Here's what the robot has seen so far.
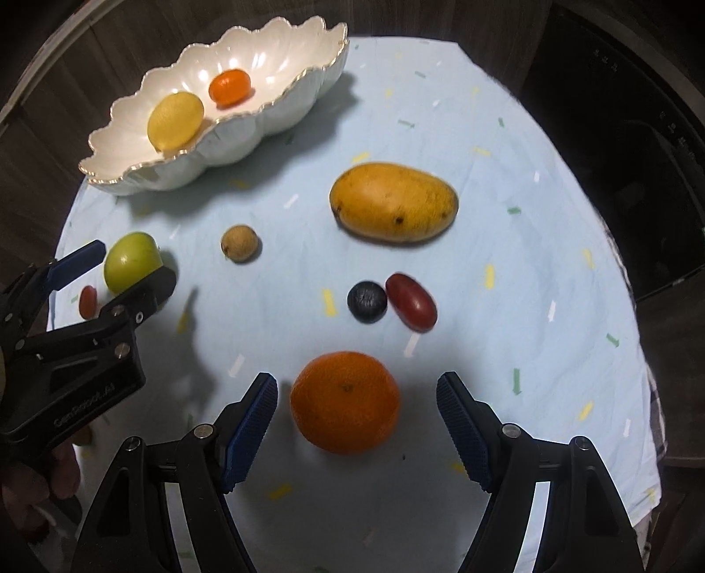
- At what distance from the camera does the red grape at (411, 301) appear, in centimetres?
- I'd say 13.3 centimeters.
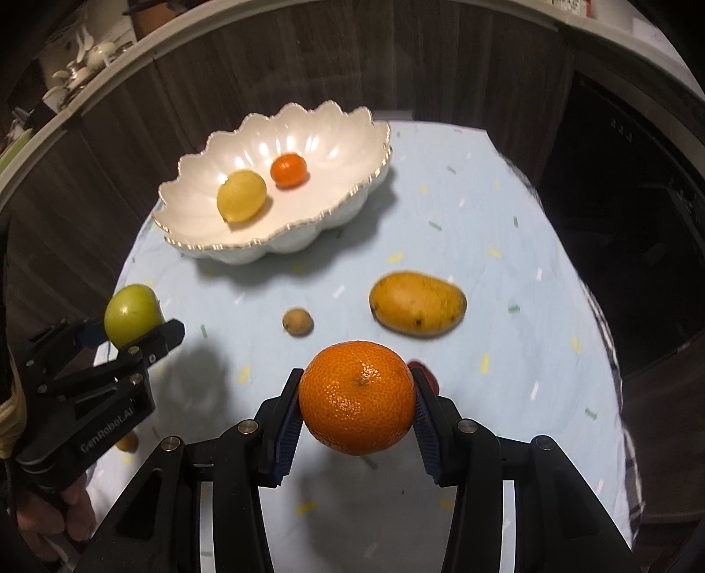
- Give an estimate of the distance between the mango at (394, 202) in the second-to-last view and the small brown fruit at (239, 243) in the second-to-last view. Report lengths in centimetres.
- About 9.0 centimeters apart.
